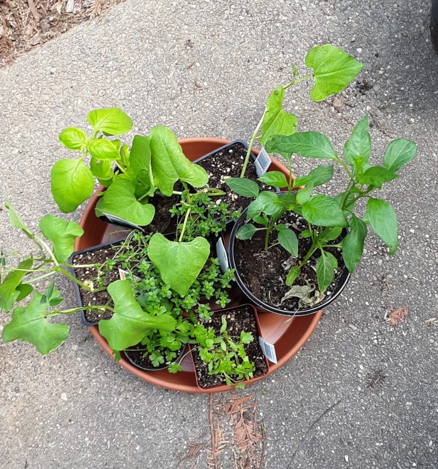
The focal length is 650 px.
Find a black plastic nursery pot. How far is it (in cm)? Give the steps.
Pixel: (271, 306)
Edges: (228, 255), (325, 307)
Apparent size = sqrt((325 - 228)^2 + (307 - 255)^2) = 110 px
Actual size: about 15.0 cm
Distance = focal length * actual size / apparent size = 650 * 15.0 / 110 = 88.6 cm
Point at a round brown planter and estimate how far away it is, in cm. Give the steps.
Pixel: (269, 321)
Edges: (102, 188), (268, 374)
Apparent size = sqrt((268 - 102)^2 + (374 - 188)^2) = 249 px
Actual size: about 37.0 cm
Distance = focal length * actual size / apparent size = 650 * 37.0 / 249 = 96.6 cm
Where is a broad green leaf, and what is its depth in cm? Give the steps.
Pixel: (130, 318)
Edges: (107, 290), (171, 331)
Apparent size = sqrt((171 - 107)^2 + (331 - 290)^2) = 76 px
Actual size: about 9.0 cm
Distance = focal length * actual size / apparent size = 650 * 9.0 / 76 = 77.0 cm
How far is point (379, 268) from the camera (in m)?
1.051
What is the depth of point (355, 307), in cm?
103.9
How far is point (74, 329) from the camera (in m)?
1.011
